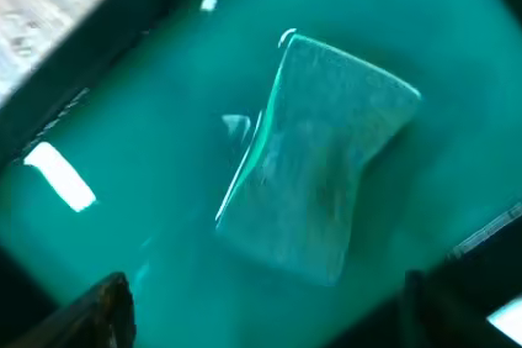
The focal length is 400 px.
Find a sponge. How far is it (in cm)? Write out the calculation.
Location: (318, 164)
Edges: (265, 263), (358, 59)
Size in the image = √((358 − 265)² + (263 − 59)²) = 224 px
Real size ≈ 9.1 cm
Distance from the camera = focal length × real size / size in the image = 400 × 9.1 / 224 = 16.2 cm
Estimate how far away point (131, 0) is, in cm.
15.5
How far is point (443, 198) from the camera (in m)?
0.185
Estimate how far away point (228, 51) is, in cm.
17.8
